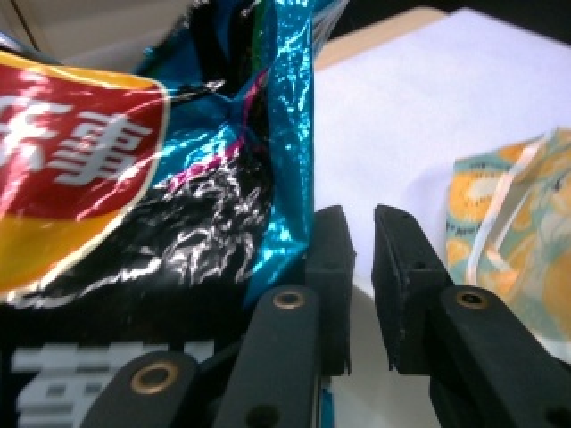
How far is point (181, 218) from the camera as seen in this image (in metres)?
0.091

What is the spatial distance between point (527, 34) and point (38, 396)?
584mm

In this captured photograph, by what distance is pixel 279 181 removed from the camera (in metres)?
0.090

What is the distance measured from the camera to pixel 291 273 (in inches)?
3.40

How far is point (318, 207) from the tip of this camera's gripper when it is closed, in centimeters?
15.9

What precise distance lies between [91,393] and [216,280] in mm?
35

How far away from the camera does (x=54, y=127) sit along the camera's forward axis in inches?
3.55

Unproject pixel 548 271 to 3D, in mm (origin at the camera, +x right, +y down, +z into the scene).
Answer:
(111, 24, 153)

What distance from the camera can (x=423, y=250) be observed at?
0.267ft

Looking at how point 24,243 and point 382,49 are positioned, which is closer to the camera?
point 24,243

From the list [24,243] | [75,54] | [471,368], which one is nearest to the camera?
[471,368]

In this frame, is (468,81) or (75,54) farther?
(75,54)

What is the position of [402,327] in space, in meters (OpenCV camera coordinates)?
(0.023, 0.023, 0.076)

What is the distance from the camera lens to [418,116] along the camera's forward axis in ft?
1.115

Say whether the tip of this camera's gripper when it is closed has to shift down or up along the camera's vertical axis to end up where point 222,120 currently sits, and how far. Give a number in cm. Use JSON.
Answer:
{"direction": "up", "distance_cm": 3.1}

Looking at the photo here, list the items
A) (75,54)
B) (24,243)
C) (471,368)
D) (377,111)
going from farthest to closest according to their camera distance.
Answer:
(75,54) → (377,111) → (24,243) → (471,368)

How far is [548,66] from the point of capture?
1.338 ft

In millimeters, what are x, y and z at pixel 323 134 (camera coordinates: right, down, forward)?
(32, -66, 322)

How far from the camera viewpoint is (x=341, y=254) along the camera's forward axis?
0.084m

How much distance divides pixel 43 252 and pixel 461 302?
0.086m

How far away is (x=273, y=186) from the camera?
9.1 cm

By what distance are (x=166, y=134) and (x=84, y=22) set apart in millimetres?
1382

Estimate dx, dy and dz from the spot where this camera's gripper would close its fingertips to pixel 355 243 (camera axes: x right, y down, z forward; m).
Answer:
(0.026, 0.012, 0.137)

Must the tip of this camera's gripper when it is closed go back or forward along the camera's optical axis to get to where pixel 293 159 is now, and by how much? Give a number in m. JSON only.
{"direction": "back", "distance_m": 0.025}

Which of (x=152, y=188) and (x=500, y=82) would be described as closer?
(x=152, y=188)

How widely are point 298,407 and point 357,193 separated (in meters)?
0.240

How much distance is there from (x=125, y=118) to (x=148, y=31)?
1.502m
